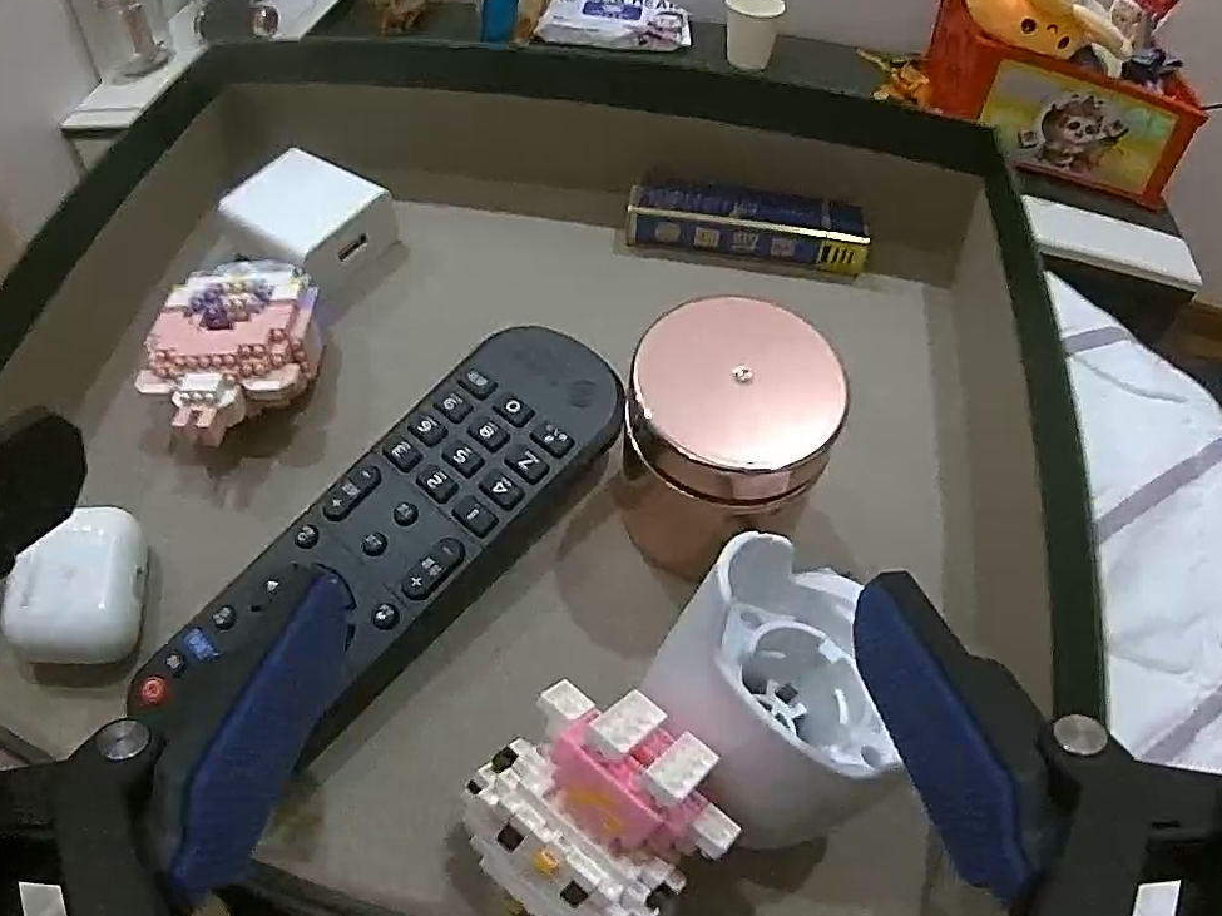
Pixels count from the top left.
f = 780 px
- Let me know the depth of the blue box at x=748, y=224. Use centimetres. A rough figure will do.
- 24 centimetres
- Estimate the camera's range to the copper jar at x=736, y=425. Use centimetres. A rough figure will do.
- 15 centimetres
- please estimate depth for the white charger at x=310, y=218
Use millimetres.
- 228 millimetres
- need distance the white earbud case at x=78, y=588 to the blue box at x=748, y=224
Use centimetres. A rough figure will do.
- 22 centimetres
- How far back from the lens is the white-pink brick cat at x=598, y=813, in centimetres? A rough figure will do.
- 12 centimetres
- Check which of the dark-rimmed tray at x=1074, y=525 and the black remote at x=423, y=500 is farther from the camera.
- the black remote
